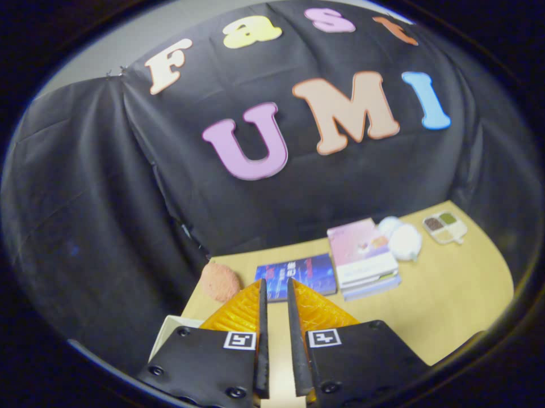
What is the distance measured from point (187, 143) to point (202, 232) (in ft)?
1.55

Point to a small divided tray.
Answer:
(445,226)

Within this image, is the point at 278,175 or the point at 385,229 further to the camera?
the point at 278,175

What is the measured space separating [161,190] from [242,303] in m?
0.84

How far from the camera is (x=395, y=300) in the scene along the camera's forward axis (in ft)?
1.07

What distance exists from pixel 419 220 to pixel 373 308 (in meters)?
0.38

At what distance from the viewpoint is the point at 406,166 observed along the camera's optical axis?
568 millimetres

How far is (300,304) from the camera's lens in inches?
3.87

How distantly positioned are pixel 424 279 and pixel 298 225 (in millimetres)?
541

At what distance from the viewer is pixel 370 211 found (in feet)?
2.24

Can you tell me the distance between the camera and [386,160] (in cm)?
57.6

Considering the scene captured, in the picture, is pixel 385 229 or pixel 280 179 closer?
pixel 385 229

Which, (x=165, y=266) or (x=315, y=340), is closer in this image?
(x=315, y=340)

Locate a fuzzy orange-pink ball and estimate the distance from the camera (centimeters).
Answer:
(219, 281), 54.2 centimeters

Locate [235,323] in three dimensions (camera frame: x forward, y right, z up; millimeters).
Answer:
(76, -20, -71)

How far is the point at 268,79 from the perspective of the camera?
506 millimetres

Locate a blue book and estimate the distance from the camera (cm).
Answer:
[317,272], 48.0 cm

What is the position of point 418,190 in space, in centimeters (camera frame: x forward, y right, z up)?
(59.8, 60.2, 7.4)

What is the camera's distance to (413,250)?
36.0 centimetres

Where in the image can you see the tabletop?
(453,288)

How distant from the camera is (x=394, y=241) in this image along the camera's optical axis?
1.292ft
